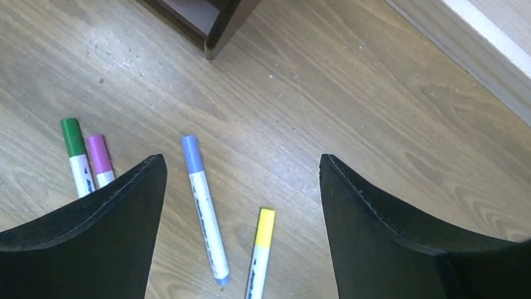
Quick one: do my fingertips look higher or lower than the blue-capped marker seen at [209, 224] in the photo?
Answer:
Higher
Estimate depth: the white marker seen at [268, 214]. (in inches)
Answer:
12.6 in
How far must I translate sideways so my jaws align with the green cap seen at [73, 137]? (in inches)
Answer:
5.4 in left
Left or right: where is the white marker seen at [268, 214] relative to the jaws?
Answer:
Right
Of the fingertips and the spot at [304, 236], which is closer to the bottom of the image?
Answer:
The spot at [304, 236]
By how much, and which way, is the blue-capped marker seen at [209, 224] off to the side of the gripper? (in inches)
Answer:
1.3 in left
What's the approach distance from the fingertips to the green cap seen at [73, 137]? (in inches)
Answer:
3.9 in
